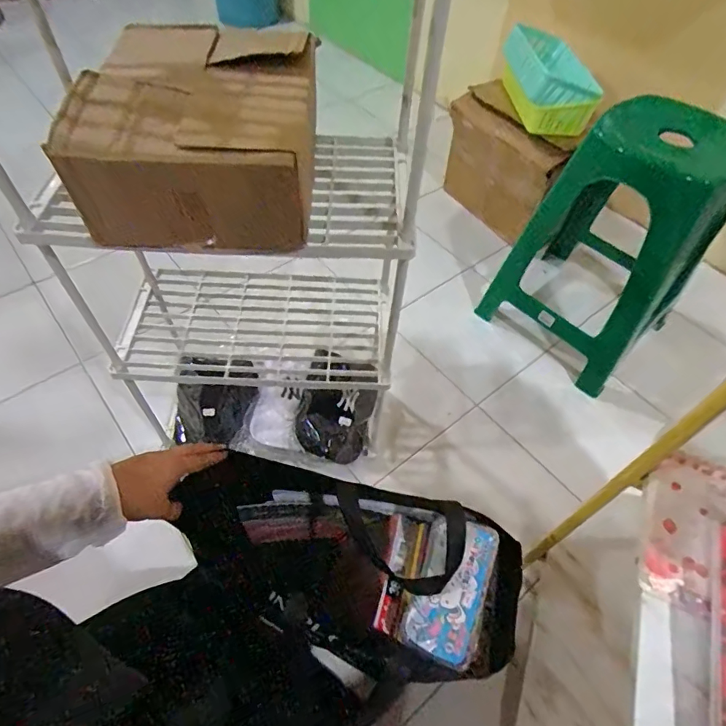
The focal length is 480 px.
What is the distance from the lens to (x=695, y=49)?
1518 millimetres

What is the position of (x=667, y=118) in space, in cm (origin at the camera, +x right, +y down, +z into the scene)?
(52.4, -42.1, 82.3)

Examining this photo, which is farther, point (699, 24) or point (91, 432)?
point (699, 24)

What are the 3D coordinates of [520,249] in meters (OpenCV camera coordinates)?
(0.325, -0.235, 0.984)

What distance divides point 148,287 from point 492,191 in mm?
938

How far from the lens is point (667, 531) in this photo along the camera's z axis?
0.43 metres

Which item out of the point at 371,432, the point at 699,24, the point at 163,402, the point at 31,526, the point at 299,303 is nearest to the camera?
the point at 31,526

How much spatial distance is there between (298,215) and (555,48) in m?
1.05

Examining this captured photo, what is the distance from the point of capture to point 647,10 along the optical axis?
1508mm

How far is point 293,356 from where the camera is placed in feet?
2.40

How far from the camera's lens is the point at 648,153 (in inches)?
33.97

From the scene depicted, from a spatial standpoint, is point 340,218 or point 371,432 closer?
point 340,218

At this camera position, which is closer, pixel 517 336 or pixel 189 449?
pixel 189 449

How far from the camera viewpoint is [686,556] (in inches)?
16.68

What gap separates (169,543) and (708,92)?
2053 mm

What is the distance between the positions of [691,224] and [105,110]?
0.83 metres

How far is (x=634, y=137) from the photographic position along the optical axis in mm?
852

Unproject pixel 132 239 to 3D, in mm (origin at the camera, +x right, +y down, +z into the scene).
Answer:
(-227, -122, 472)

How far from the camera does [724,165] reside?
2.656 feet

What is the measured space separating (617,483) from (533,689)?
0.30 meters

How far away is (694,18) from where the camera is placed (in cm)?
149.1

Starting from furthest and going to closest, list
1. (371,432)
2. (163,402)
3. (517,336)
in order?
1. (517,336)
2. (163,402)
3. (371,432)

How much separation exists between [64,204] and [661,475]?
679 millimetres
